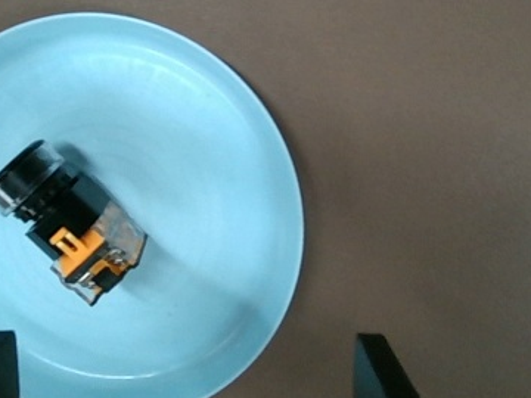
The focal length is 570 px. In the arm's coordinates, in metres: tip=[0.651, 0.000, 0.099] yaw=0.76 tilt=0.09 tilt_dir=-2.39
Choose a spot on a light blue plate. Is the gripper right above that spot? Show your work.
Light blue plate: pixel (139, 105)
Spot straight below the gripper: (219, 264)
Offset right in the picture ≈ -0.035 m
Offset up in the picture ≈ 0.073 m
Picture right, in the arm's axes = (cos(yaw), sin(yaw)) = (cos(0.76), sin(0.76)) = (0.725, 0.689)
Picture up, in the arm's axes = (-sin(yaw), cos(yaw)) = (-0.689, 0.725)
Move = offset right · picture right + offset up · picture up = -0.035 · (0.725, 0.689) + 0.073 · (-0.689, 0.725) = (-0.076, 0.029) m
New position = tip + move = (0.651, 0.000) + (-0.076, 0.029) = (0.575, 0.029) m
Length of the move = √((-0.076)² + 0.029²) = 0.081 m
Lined up (within 0.02 m)? 0.081 ≥ 0.02, so no
